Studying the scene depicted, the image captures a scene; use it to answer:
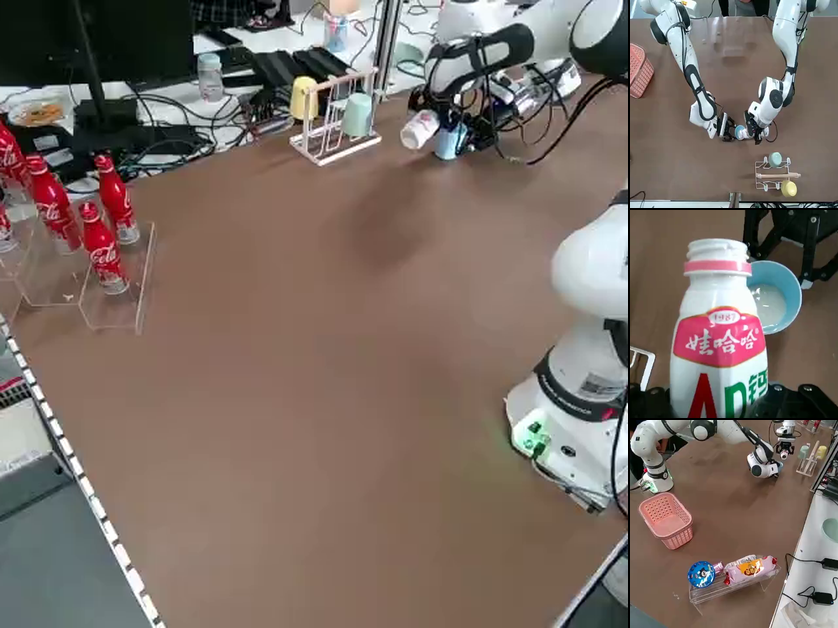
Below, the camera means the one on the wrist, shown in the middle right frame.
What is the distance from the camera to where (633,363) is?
0.269 meters

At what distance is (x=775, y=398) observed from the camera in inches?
3.75

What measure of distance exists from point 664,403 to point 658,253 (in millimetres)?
267

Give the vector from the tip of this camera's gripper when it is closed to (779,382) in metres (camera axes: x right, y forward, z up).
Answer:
(0.069, 0.078, -0.044)

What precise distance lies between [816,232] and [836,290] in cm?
9.9

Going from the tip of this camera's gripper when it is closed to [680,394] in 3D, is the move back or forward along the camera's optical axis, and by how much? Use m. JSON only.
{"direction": "back", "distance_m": 0.068}

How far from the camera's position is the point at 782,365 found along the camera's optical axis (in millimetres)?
235

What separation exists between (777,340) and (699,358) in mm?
177

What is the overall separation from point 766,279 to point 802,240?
60mm

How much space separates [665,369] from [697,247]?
22.4cm

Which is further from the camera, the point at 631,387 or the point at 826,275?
the point at 826,275

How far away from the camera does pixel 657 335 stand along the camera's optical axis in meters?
0.269

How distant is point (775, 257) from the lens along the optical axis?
10.13 inches

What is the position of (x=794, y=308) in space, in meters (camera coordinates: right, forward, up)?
(0.064, 0.177, 0.005)

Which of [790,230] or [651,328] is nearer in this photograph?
[790,230]

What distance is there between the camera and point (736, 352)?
0.275ft

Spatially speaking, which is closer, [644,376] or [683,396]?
[683,396]

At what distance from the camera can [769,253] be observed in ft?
0.698

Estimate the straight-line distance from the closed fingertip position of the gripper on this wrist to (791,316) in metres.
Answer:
0.085

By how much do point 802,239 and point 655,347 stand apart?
256 millimetres

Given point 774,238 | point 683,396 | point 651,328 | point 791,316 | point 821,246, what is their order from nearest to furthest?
point 683,396 < point 791,316 < point 774,238 < point 821,246 < point 651,328

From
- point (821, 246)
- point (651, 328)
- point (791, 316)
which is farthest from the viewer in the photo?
point (651, 328)

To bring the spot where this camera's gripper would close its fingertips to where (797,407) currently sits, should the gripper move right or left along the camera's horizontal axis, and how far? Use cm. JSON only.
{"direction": "right", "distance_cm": 3.8}

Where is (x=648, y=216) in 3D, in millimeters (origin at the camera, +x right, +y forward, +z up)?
(-152, 304, 174)

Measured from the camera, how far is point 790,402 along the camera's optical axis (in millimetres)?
91

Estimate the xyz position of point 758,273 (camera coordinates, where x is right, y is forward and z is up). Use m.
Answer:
(0.029, 0.201, 0.048)

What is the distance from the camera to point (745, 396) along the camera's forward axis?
0.290ft
